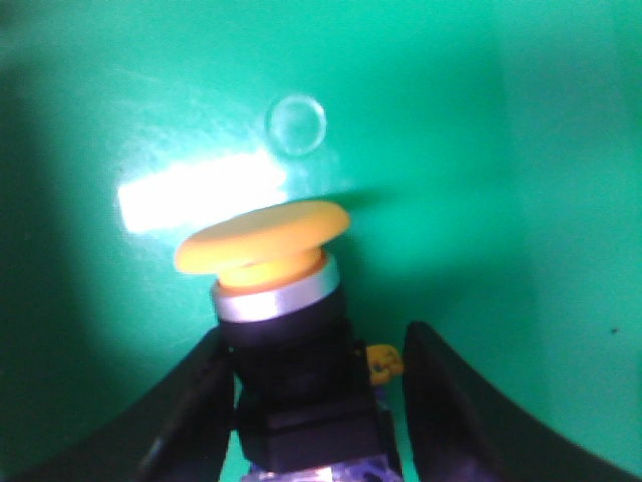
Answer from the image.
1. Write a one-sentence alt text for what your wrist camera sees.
Two black gripper fingers are around a dark object with an orange top, above a shiny green surface.
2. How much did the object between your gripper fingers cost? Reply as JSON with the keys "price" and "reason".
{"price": null, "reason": "I can't tell what it cost from the photo, as no price is visible."}
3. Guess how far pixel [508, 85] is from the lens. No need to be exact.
about 13 cm
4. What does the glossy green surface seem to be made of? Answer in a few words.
Probably smooth, shiny plastic.
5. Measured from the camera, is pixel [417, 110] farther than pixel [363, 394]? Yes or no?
yes
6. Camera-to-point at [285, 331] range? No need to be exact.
about 10 cm
